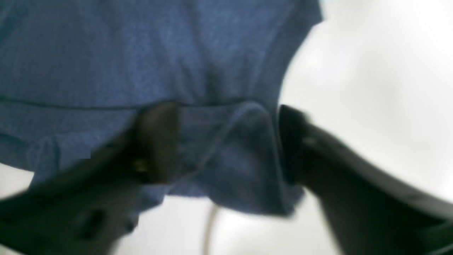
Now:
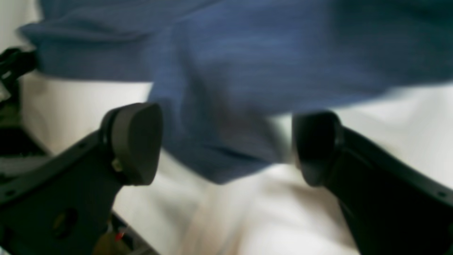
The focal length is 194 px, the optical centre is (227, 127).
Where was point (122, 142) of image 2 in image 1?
on the gripper
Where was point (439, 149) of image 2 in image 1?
[217, 231]
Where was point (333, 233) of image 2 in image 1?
out of view
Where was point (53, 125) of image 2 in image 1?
out of view
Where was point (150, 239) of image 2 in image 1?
out of view
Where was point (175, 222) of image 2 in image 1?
out of view
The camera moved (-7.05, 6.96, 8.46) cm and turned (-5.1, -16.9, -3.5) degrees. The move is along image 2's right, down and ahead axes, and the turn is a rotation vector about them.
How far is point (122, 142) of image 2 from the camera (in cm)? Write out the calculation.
In image 1: it moves with the camera, so can't triangulate
Estimated depth ~ 7.0 cm
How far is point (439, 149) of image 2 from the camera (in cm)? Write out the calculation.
In image 1: (217, 231)
Lens distortion: too large to triangulate
Estimated depth ~ 9.9 cm
